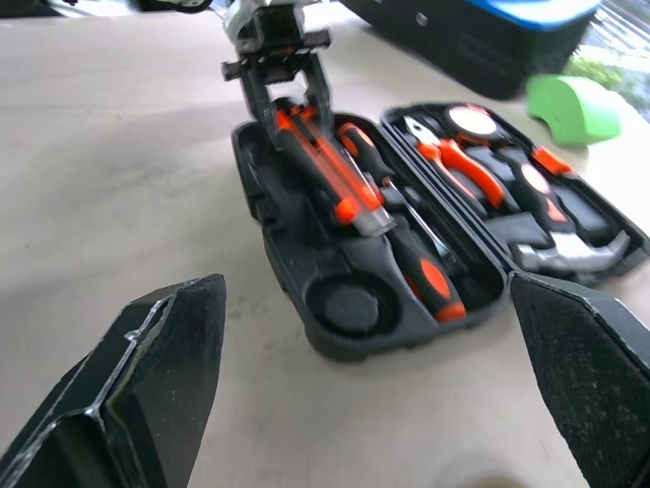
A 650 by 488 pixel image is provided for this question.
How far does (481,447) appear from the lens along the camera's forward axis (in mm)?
205

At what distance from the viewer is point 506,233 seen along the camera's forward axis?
30.4 cm

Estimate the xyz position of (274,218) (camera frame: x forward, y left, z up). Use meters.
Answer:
(0.280, 0.032, 0.020)

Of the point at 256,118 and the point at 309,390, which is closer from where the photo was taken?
the point at 309,390

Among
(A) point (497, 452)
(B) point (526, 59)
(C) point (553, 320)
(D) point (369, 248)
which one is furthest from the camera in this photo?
(B) point (526, 59)

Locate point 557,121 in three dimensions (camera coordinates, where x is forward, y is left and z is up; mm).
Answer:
(485, -291, 154)

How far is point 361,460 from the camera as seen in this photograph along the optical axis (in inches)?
7.86

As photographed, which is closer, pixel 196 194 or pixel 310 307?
pixel 310 307

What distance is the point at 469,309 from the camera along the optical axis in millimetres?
265

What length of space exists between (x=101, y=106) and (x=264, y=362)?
34.1 cm

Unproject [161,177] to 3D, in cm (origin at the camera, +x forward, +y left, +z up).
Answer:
(33.9, 13.5, 5.9)

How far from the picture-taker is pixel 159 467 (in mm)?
64

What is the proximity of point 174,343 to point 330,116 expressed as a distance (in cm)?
28.4

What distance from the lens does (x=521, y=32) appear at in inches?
18.51

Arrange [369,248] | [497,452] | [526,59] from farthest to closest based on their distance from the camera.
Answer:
[526,59]
[369,248]
[497,452]

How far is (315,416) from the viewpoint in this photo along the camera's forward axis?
0.213 metres

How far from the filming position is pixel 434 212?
12.24 inches

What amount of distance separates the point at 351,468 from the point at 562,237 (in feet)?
0.788

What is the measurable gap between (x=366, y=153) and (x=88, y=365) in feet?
1.039

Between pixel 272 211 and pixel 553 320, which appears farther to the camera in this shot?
pixel 272 211

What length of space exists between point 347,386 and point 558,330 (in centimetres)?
16.0

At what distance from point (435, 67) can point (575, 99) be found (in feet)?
0.676

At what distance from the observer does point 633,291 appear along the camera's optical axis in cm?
31.8
